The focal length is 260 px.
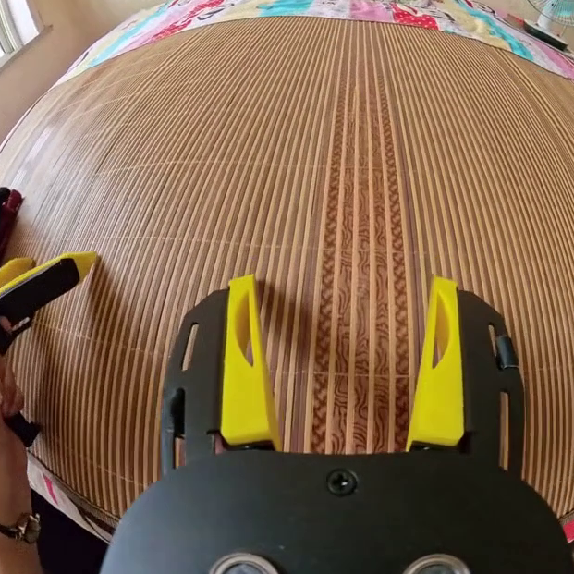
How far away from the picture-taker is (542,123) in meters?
0.21

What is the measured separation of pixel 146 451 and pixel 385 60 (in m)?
0.55

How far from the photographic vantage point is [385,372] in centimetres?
15.0

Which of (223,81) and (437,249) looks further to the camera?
(223,81)

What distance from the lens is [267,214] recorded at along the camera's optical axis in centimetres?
20.7

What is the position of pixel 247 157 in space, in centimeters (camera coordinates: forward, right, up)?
(23.6, -4.3, 12.5)

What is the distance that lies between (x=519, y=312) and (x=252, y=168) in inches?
10.32

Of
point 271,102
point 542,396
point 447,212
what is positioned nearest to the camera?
point 542,396

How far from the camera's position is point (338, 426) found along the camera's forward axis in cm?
14.4

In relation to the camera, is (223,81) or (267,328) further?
(223,81)

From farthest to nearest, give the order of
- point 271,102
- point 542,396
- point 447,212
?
1. point 271,102
2. point 447,212
3. point 542,396

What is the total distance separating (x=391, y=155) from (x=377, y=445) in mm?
241

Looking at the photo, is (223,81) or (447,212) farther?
(223,81)

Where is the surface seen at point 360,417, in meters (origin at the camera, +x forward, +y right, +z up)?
(0.144, 0.042, -0.081)

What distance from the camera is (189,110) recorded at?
286 mm

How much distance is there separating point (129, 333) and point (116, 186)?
0.17m

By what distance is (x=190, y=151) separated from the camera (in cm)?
25.2

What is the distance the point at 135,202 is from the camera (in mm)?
236

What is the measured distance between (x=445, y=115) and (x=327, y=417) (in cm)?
34.6

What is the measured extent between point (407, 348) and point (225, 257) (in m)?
0.15

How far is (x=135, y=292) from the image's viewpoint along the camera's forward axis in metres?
0.20

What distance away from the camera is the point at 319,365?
159 mm

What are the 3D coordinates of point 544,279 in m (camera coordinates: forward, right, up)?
(0.146, 0.216, 0.005)
